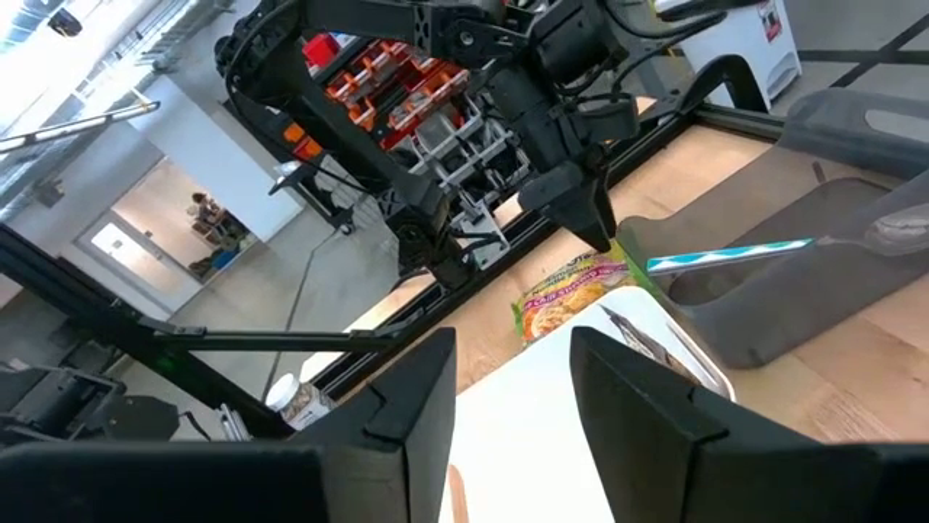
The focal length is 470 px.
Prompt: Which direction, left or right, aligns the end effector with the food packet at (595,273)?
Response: Right, as far as I can tell.

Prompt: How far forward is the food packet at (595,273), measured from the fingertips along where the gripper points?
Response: Approximately 0.328 metres.

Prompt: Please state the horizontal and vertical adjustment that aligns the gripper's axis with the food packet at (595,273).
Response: Go 0.115 metres to the right and 0.113 metres down.

